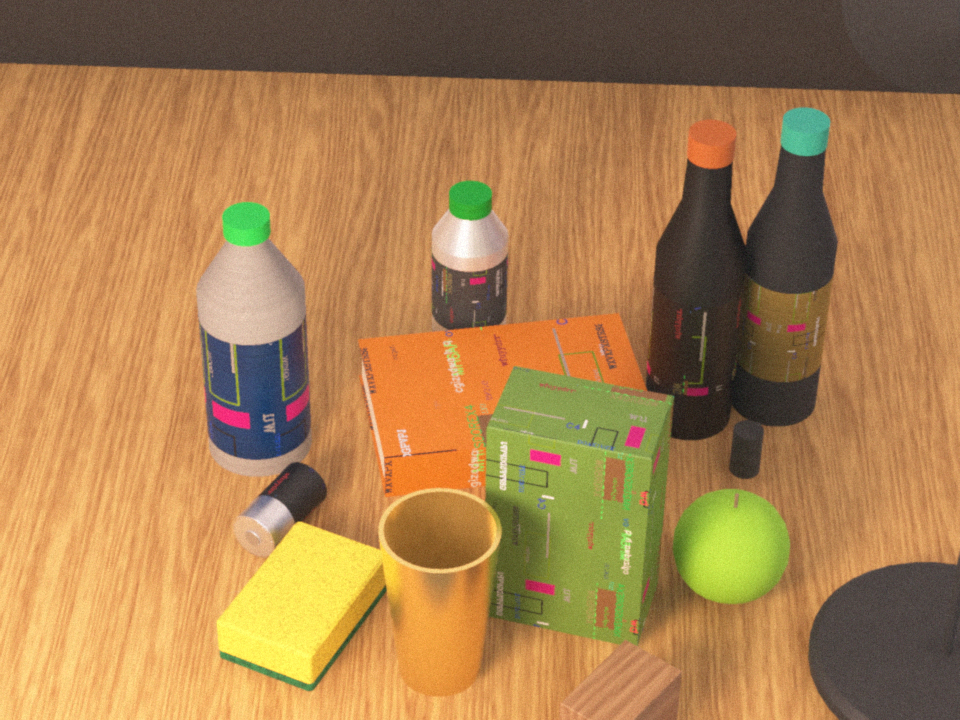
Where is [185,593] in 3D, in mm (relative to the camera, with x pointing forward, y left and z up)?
(1444, 186, -147)

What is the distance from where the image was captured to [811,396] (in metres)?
1.574

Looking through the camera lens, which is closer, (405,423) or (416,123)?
(405,423)

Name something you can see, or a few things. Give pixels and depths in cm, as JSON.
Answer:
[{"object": "cup", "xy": [439, 598], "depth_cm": 131.5}]

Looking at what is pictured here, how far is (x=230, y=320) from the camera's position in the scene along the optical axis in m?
1.448

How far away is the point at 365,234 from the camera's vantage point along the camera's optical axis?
1744mm

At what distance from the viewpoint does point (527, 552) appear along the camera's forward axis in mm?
1387

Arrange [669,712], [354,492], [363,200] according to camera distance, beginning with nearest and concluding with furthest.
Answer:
[669,712], [354,492], [363,200]

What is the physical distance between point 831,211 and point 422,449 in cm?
44.8

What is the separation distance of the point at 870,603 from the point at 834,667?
61 millimetres

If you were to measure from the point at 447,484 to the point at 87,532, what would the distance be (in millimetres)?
237

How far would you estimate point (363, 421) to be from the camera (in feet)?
5.168

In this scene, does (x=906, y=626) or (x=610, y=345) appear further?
(x=610, y=345)

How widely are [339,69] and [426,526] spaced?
65.6 cm

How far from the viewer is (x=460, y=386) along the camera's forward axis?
1.554 metres

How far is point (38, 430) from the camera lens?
1.564m

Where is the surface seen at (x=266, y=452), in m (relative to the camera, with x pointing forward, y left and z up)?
(1.517, 0.141, -0.061)

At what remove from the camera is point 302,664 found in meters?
1.367
